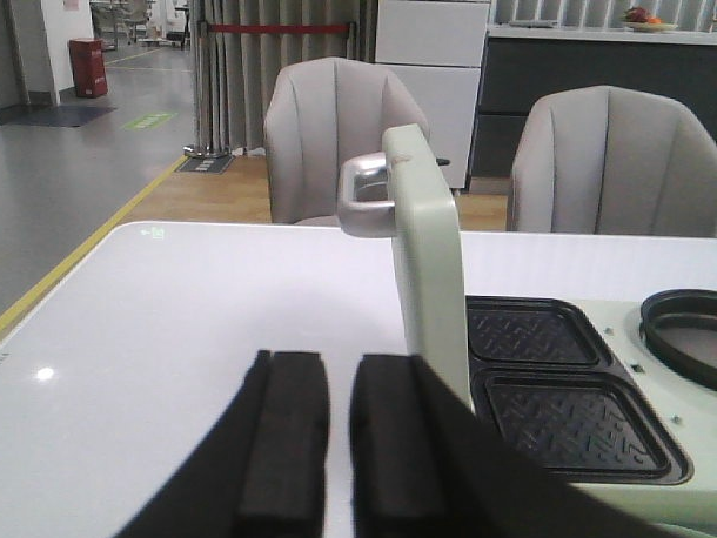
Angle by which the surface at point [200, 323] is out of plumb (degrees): 90 deg
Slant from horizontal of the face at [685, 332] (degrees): 2 deg
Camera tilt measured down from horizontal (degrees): 26 deg
